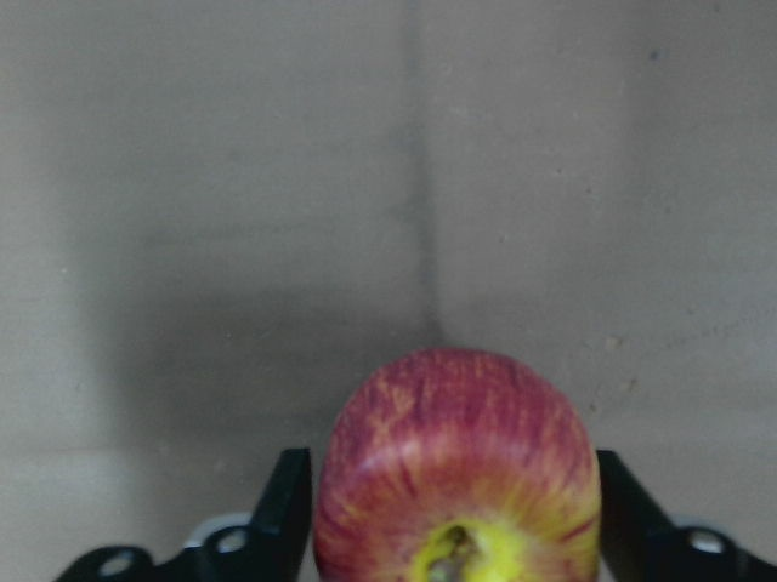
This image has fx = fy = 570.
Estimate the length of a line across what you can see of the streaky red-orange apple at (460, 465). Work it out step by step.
True span ≈ 5.7 cm
Endpoints: (324, 465), (597, 465)
Apparent span = 597 − 324 = 273 px
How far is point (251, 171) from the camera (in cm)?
15.8
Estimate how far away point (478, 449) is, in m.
0.109
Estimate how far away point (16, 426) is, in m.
0.178
